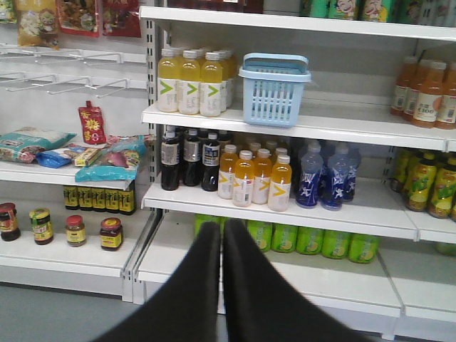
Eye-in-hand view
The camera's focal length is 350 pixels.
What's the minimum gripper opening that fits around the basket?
16.1 cm

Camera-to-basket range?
93.5 cm

